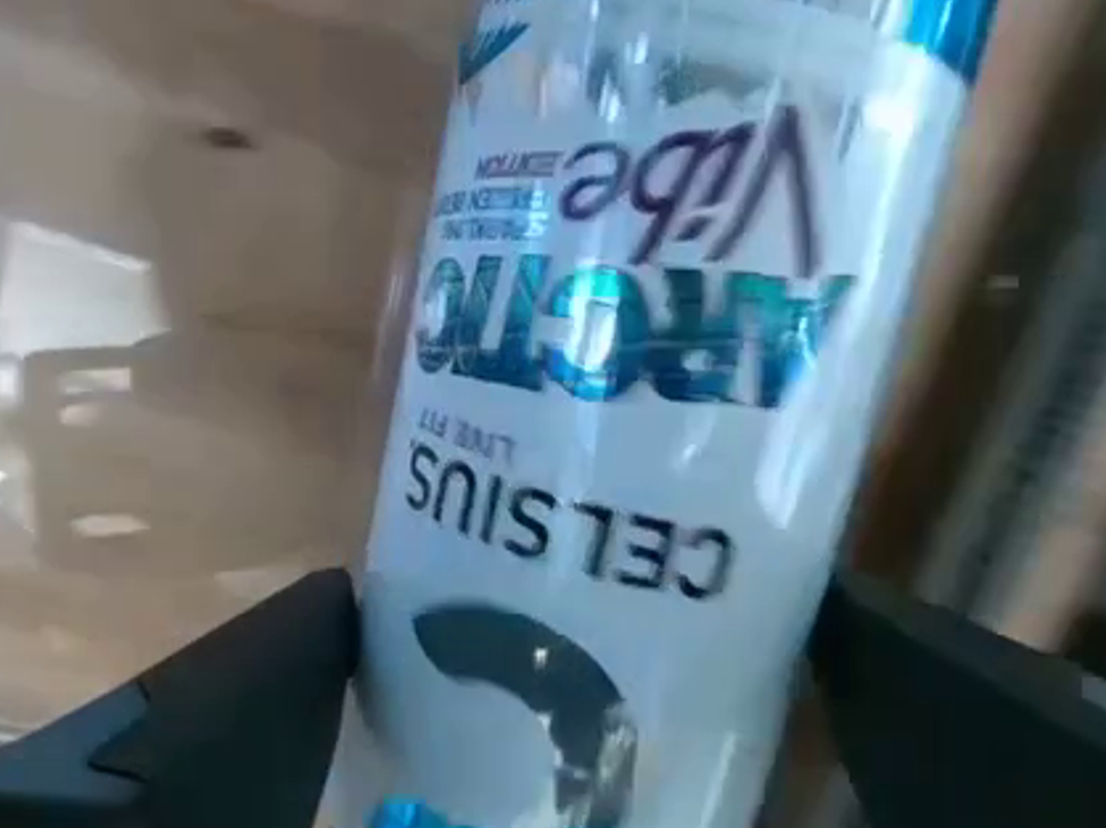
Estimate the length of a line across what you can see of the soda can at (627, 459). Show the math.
Physical span ≈ 4.8 cm
Edge pixels: (392, 414), (847, 502)
Span in pixels = sqrt((847 - 392)^2 + (502 - 414)^2) = 463 px
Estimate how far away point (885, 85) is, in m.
0.074
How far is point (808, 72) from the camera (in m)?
0.072
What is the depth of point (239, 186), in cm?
11.4
